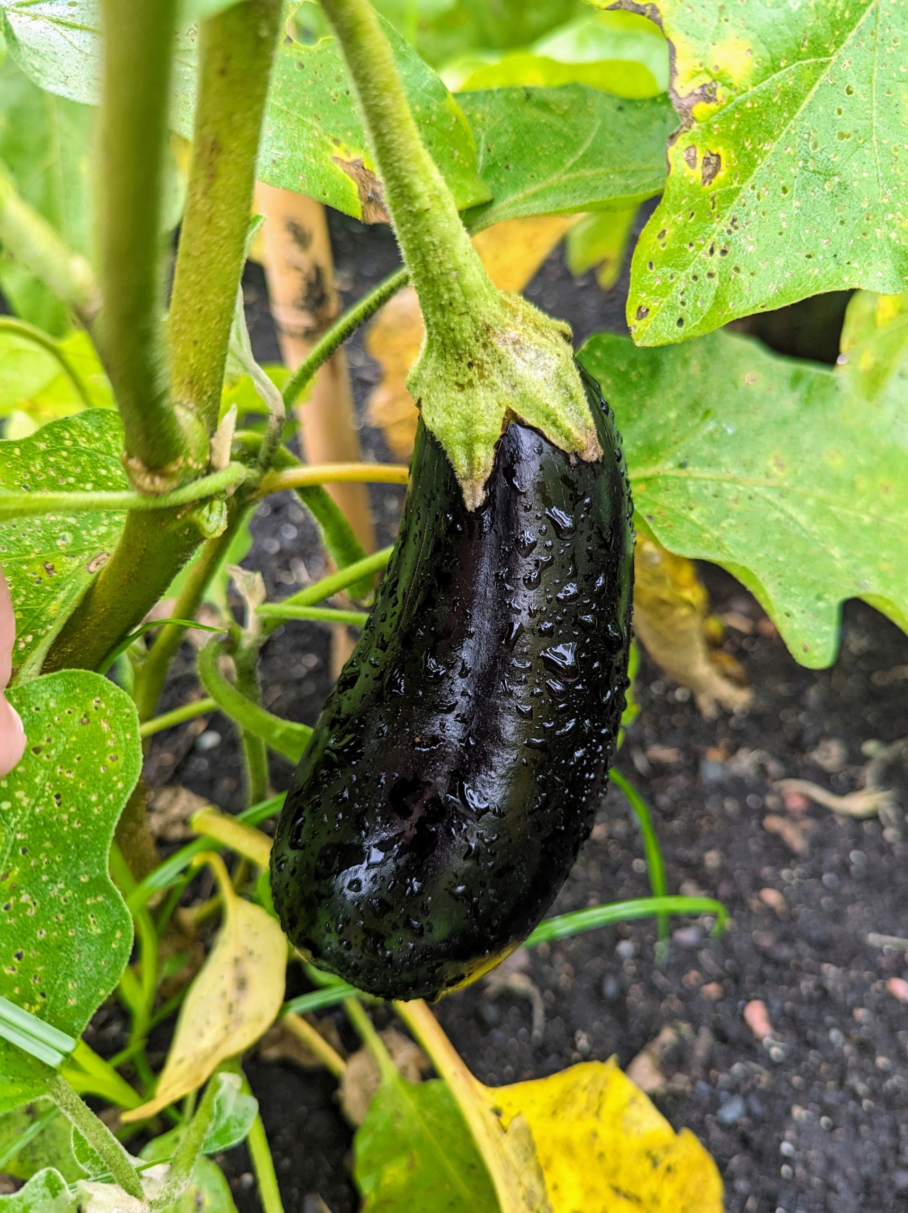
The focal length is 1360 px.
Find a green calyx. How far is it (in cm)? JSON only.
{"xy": [502, 391], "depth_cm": 31.1}
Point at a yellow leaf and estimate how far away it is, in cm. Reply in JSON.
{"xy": [224, 996], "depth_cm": 39.5}
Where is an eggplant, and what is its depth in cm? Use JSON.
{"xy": [466, 723], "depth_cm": 31.8}
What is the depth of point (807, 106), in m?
0.33
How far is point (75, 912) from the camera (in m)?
0.32
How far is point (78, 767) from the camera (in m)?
0.32
